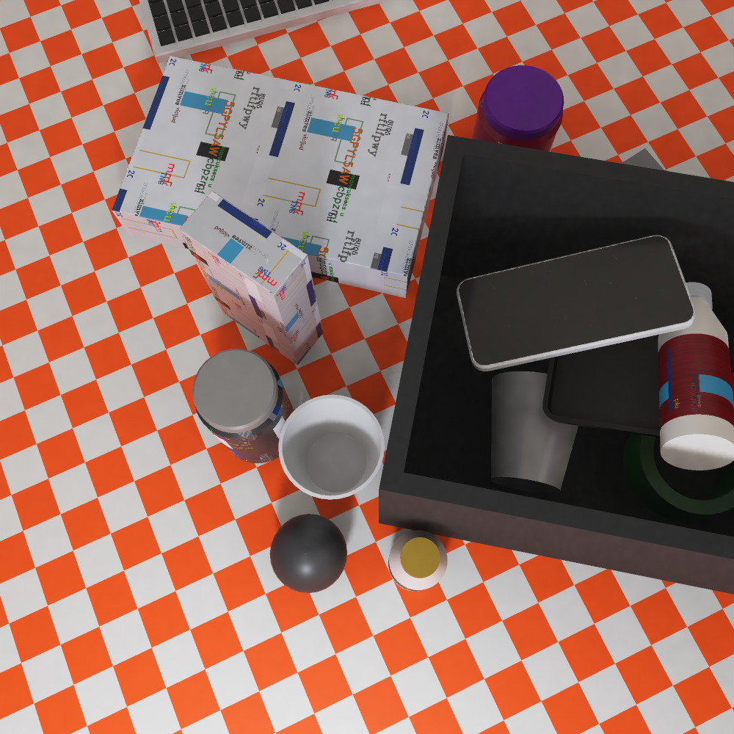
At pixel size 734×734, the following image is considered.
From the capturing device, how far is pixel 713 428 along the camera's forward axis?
19.97 inches

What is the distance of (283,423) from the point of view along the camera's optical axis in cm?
65.4

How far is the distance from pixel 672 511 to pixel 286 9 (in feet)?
2.098

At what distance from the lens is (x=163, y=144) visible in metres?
0.761

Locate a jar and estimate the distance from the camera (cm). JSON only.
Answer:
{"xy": [242, 404], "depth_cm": 59.9}

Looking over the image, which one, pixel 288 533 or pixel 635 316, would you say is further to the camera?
pixel 288 533

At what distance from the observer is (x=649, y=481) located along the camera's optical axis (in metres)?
0.665

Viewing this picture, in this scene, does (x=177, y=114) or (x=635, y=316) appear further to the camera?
(x=177, y=114)

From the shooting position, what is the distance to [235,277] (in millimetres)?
608

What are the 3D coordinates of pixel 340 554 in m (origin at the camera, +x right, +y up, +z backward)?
(-0.022, -0.155, -0.653)

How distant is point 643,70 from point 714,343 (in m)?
0.423

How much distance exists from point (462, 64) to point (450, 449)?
0.419 m

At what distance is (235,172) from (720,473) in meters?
0.527

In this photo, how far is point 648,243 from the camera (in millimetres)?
581

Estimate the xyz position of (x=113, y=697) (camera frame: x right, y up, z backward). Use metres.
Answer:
(-0.215, -0.280, -0.670)

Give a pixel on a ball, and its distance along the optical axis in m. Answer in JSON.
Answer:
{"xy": [308, 553], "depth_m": 0.638}

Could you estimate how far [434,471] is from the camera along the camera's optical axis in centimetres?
71.8

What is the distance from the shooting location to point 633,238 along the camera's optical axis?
0.633 metres

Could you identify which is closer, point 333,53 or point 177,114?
point 177,114
